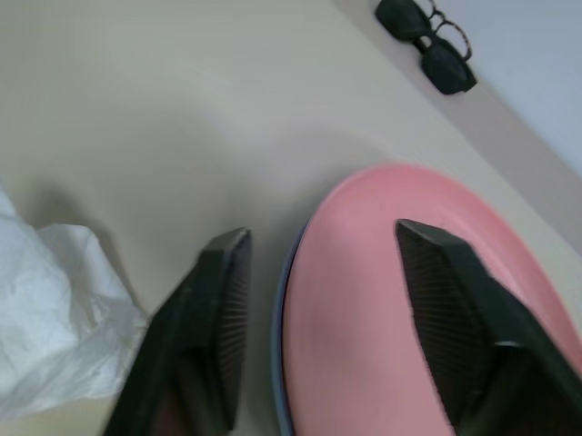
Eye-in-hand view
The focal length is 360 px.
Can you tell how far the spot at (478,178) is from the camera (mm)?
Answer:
349 mm
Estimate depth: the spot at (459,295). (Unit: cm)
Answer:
6.6 cm
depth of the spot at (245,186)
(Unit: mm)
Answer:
187 mm
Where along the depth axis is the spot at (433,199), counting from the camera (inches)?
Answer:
9.1 in
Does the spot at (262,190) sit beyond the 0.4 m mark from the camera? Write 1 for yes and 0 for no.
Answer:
0
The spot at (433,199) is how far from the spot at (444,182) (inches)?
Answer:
0.5 in
